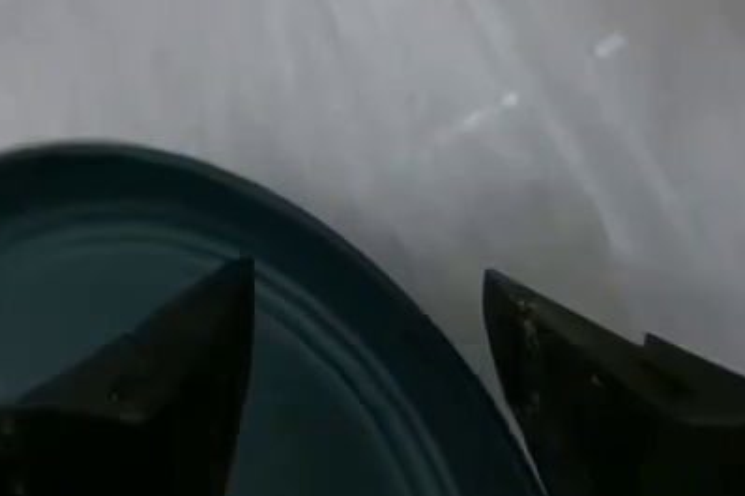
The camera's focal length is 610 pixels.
Along the approach vector, what's the offset from the TCP to the dark teal plate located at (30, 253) (meters)? Digits only.
0.047
I'm aiming for the dark teal plate: left or right from here?
left
